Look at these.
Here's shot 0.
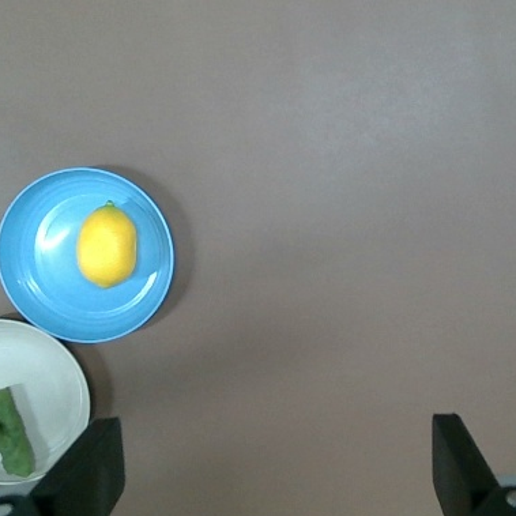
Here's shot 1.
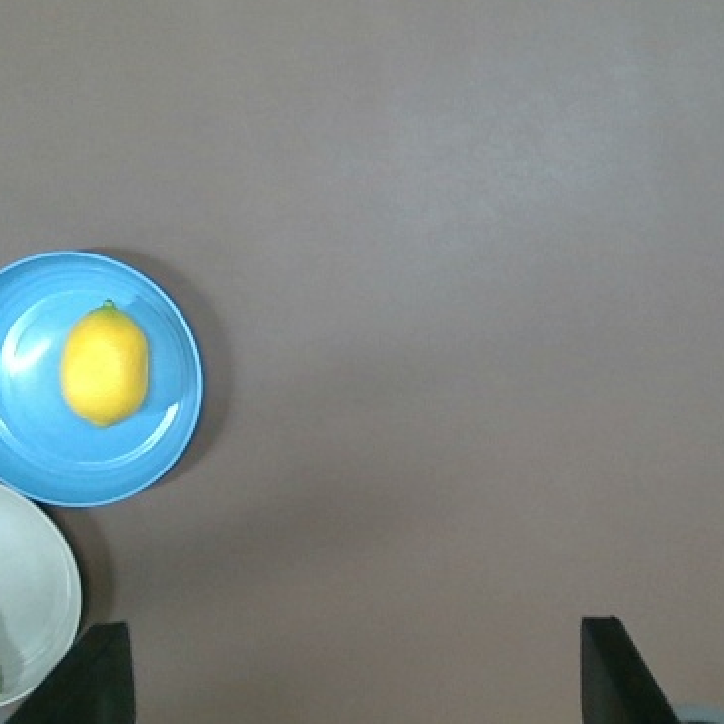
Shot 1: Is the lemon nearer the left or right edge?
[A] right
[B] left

[B] left

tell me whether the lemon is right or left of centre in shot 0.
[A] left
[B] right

[A] left

